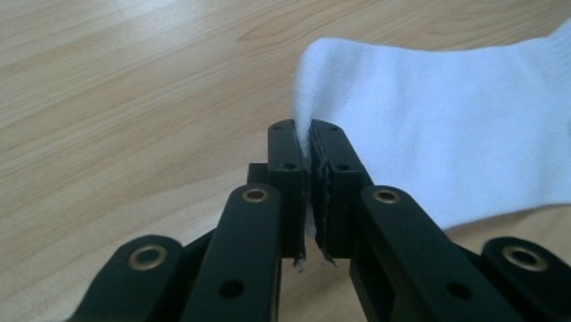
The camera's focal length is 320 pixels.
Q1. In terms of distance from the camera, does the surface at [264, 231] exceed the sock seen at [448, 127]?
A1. Nope.

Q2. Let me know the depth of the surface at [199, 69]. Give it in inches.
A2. 6.5 in.

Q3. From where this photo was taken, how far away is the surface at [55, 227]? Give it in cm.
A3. It's 12.6 cm away.

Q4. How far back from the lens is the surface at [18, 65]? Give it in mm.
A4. Roughly 158 mm from the viewpoint.

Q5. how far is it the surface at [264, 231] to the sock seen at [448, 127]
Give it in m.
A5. 0.122 m

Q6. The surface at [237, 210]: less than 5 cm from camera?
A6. Nope.

